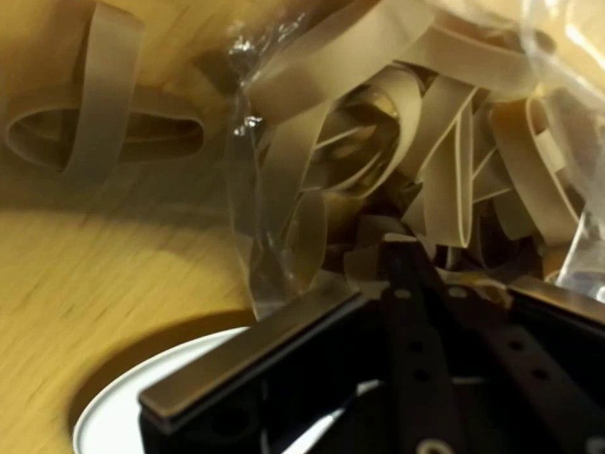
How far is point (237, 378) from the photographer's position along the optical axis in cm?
9.1

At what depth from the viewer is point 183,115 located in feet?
0.490

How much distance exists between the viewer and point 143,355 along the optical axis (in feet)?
0.776

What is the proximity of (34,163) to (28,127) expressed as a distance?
0.011 m

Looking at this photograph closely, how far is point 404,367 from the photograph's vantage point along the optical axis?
97 mm

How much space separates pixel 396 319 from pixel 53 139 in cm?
11.7

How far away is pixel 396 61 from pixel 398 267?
6.3 centimetres

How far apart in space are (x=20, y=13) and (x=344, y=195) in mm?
103

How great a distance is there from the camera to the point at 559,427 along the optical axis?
7.7 cm

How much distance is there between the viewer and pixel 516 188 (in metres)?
0.158

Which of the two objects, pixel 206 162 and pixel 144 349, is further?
pixel 144 349

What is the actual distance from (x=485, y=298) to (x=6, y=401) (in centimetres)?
22.7

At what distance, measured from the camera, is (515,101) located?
0.149 meters

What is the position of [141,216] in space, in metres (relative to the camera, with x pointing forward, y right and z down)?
(0.181, -0.060, -0.004)

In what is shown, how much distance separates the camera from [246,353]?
0.320 ft

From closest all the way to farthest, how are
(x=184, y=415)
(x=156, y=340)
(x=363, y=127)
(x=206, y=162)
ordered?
(x=184, y=415)
(x=363, y=127)
(x=206, y=162)
(x=156, y=340)

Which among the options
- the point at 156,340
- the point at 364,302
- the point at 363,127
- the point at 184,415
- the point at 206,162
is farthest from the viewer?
the point at 156,340

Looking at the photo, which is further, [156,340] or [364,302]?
[156,340]

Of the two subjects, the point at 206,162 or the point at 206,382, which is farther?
the point at 206,162

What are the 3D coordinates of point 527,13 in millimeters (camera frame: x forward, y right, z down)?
(163, 79, -75)

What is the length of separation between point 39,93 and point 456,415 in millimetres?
136

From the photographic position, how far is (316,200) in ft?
0.514

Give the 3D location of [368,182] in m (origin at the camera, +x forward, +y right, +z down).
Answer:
(0.155, 0.022, -0.015)
